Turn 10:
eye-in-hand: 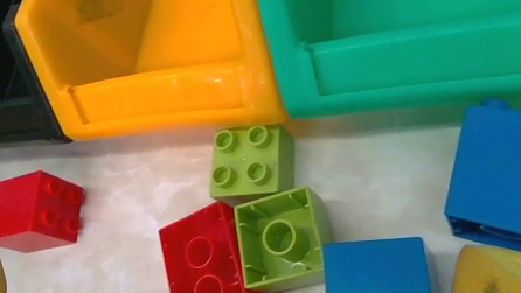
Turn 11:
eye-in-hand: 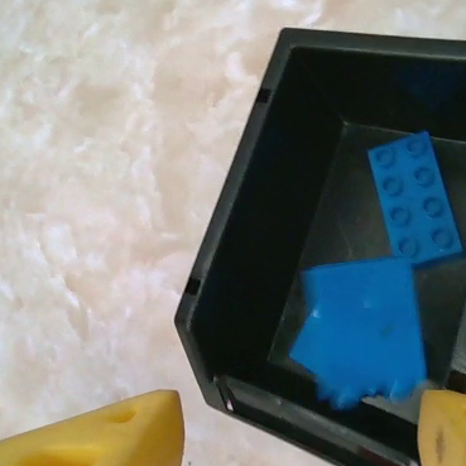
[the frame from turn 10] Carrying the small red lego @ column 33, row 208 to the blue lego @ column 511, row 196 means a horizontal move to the right in the frame.
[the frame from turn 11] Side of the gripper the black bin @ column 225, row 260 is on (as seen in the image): left
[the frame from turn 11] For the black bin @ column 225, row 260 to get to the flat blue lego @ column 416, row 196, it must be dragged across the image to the right.
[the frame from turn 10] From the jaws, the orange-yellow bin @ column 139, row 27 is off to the left as seen in the photo.
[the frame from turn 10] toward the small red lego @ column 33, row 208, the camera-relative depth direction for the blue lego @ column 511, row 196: farther
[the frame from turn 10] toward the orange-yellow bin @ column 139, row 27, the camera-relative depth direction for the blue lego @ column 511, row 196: farther
